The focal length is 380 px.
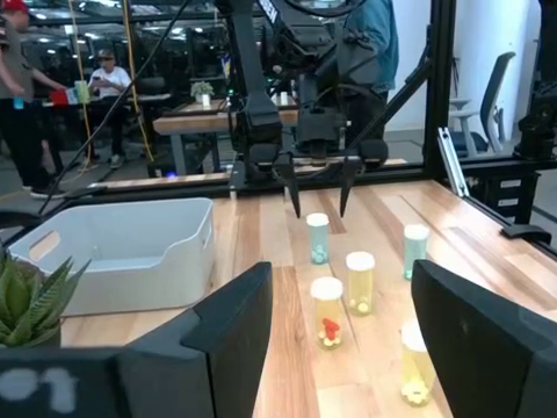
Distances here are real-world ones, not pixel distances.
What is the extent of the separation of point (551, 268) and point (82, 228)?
1.912ft

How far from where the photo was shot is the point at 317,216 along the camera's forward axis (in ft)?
1.599

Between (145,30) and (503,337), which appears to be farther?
(145,30)

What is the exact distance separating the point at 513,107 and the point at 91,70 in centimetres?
400.2

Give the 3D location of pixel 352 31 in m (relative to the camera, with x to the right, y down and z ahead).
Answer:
(0.090, -0.216, 0.451)

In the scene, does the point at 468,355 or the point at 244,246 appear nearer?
the point at 468,355

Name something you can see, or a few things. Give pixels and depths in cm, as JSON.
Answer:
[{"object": "bottles", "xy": [360, 279], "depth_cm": 35.6}]

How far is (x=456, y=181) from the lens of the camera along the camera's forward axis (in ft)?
2.238

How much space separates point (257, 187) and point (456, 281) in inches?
26.04

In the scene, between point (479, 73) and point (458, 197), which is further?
point (479, 73)

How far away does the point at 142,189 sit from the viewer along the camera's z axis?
31.82 inches

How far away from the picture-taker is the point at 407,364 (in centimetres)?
27.8

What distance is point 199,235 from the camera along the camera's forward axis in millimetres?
411

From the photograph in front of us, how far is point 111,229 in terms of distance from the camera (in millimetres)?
526

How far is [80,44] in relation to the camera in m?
3.827

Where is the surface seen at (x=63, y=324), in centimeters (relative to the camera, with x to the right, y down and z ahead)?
(-22.1, 12.0, 40.5)

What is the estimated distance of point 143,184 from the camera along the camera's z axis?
0.840 m

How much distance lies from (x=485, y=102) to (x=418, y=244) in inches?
105.54
